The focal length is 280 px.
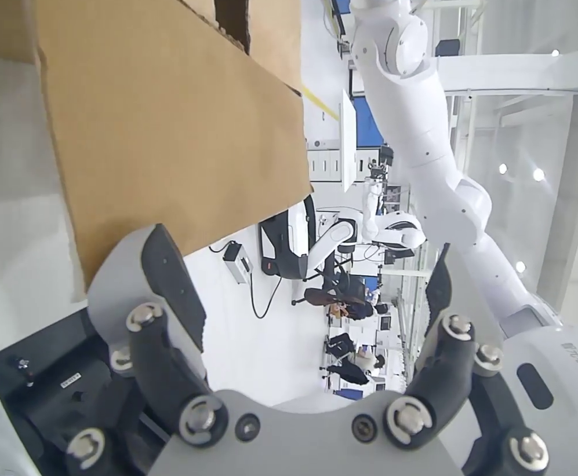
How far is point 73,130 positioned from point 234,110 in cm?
11.5

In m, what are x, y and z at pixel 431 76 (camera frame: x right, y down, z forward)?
(0.205, -0.235, 0.378)

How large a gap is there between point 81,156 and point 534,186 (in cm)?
687.3

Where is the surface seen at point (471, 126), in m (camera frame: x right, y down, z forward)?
(4.002, -2.461, 5.705)

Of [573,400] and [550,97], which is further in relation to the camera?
[550,97]

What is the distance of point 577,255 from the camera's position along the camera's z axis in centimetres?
425.2

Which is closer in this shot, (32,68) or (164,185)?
(164,185)

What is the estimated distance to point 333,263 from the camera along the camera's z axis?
2.948 metres

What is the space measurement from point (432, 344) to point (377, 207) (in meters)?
2.066

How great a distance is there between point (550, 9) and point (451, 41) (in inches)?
65.15

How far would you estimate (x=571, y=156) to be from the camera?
13.716 ft

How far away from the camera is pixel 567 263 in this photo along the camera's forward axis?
4454 millimetres

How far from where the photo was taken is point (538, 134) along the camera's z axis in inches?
184.13

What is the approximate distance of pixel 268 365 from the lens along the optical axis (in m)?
2.563

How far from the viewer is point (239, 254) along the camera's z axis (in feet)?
5.667

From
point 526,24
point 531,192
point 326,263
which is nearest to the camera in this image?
point 326,263

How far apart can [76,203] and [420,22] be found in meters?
0.456

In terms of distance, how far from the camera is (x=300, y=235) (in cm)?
210.3

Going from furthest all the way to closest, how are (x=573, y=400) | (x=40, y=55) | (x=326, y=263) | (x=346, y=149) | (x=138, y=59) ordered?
(x=326, y=263)
(x=346, y=149)
(x=573, y=400)
(x=138, y=59)
(x=40, y=55)

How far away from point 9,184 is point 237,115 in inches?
6.92

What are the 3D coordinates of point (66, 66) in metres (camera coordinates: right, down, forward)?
(-0.070, -0.053, 0.085)

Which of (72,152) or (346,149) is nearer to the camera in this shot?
(72,152)

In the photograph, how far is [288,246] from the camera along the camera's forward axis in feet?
6.615
